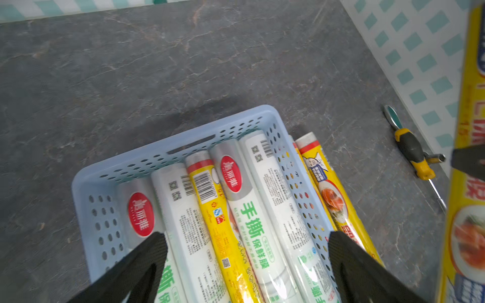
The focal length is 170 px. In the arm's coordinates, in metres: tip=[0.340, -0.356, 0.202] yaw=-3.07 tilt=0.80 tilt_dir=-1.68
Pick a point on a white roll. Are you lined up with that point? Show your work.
White roll: at (204, 285)
Going straight down, the gripper lands at: (223, 221)
Error right in the picture ≈ -0.021 m
Error up in the picture ≈ -0.067 m
Picture right, in the arm's axes = (cos(yaw), sin(yaw)) = (cos(-3.07), sin(-3.07)) = (-0.997, -0.072)
Picture up, in the arm's axes = (-sin(yaw), cos(yaw)) = (0.072, -0.997)
Move = error right × picture right + error up × picture up = -0.021 × (-0.997, -0.072) + (-0.067) × (0.072, -0.997) = (0.016, 0.068) m
Target = tip + move = (0.340, -0.356) + (0.016, 0.068) = (0.356, -0.288) m
Length of the move = √(0.016² + 0.068²) = 0.070 m
Lined up (within 0.02 m)? 0.070 ≥ 0.02, so no
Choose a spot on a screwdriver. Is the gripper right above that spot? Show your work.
Screwdriver: at (410, 146)
Going straight down, the gripper lands at: (223, 221)
Error right in the picture ≈ 0.380 m
Error up in the picture ≈ 0.128 m
Picture right, in the arm's axes = (cos(yaw), sin(yaw)) = (cos(-3.07), sin(-3.07)) = (-0.997, -0.072)
Picture up, in the arm's axes = (-sin(yaw), cos(yaw)) = (0.072, -0.997)
Move = error right × picture right + error up × picture up = 0.380 × (-0.997, -0.072) + 0.128 × (0.072, -0.997) = (-0.370, -0.155) m
Target = tip + move = (0.340, -0.356) + (-0.370, -0.155) = (-0.030, -0.511) m
Length of the move = √((-0.370)² + (-0.155)²) = 0.401 m
Lined up (within 0.02 m)? 0.401 ≥ 0.02, so no
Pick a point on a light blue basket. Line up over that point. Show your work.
Light blue basket: at (96, 181)
Going straight down, the gripper lands at: (223, 221)
Error right in the picture ≈ -0.147 m
Error up in the picture ≈ 0.044 m
Picture right, in the arm's axes = (cos(yaw), sin(yaw)) = (cos(-3.07), sin(-3.07)) = (-0.997, -0.072)
Picture up, in the arm's axes = (-sin(yaw), cos(yaw)) = (0.072, -0.997)
Move = error right × picture right + error up × picture up = -0.147 × (-0.997, -0.072) + 0.044 × (0.072, -0.997) = (0.150, -0.033) m
Target = tip + move = (0.340, -0.356) + (0.150, -0.033) = (0.490, -0.389) m
Length of the move = √(0.150² + (-0.033)²) = 0.154 m
Lined up before the move (within 0.02 m)? 0.154 ≥ 0.02, so no
